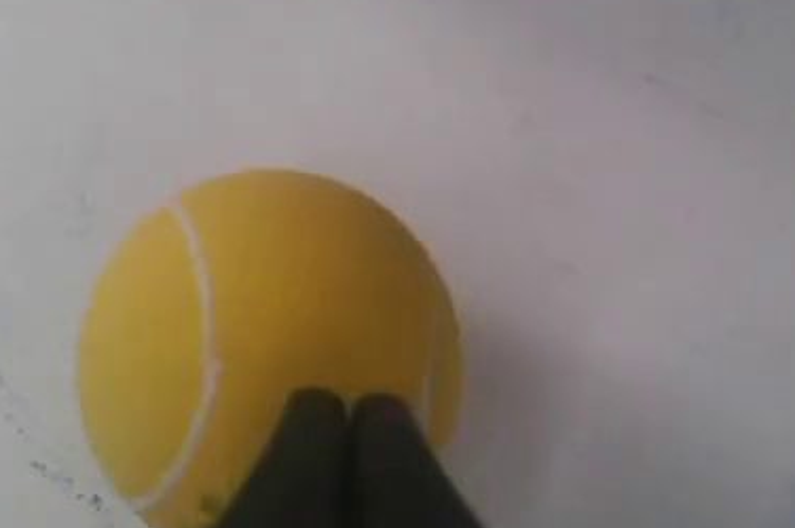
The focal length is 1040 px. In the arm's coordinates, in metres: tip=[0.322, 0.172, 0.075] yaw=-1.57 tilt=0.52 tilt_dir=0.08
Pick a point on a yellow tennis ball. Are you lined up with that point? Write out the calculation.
Yellow tennis ball: at (269, 284)
Going straight down, the gripper lands at: (354, 435)
Error right in the image ~ -0.009 m
Error up in the image ~ 0.022 m
Image right, in the arm's axes = (cos(yaw), sin(yaw)) = (cos(-1.57), sin(-1.57)) = (0.001, -1.000)
Image up, in the arm's axes = (-sin(yaw), cos(yaw)) = (1.000, 0.001)
Move = error right * image right + error up * image up = -0.009 * (0.001, -1.000) + 0.022 * (1.000, 0.001) = (0.022, 0.009) m
Goal = tip + move = (0.322, 0.172) + (0.022, 0.009) = (0.344, 0.181) m
Distance to move = sqrt(0.022**2 + 0.009**2) = 0.024 m
Lined up (within 0.02 m)? 0.024 >= 0.02, so no
